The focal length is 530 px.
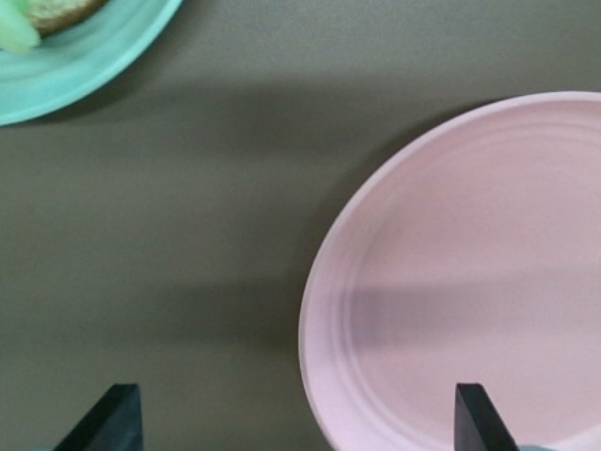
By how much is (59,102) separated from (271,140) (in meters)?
0.077

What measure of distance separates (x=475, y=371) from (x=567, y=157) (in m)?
0.104

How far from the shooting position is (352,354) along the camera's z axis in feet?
0.749

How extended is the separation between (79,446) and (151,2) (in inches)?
5.41

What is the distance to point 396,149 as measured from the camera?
0.213 m

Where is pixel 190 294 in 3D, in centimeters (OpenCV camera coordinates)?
(-4.7, 3.0, 23.6)

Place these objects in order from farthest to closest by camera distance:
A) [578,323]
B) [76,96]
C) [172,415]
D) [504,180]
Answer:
[172,415] > [578,323] > [504,180] > [76,96]

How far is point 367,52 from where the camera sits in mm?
200

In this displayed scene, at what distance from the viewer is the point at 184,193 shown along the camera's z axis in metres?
0.220

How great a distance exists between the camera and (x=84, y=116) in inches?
8.32

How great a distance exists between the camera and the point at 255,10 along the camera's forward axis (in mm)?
196

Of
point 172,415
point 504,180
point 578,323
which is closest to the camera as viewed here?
point 504,180

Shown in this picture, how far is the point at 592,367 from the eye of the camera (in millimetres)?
239

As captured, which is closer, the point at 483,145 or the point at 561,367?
the point at 483,145

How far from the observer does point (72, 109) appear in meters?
0.211

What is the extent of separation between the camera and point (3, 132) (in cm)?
21.5

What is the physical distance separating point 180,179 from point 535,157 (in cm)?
14.2

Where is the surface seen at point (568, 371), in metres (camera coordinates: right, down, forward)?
(0.123, 0.067, 0.240)

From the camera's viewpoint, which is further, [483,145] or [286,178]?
[286,178]

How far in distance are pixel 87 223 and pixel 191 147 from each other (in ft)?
0.181

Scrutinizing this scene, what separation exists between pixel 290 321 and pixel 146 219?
76mm

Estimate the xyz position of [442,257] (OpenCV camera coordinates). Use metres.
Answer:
(0.060, 0.013, 0.222)

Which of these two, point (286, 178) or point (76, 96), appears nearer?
point (76, 96)
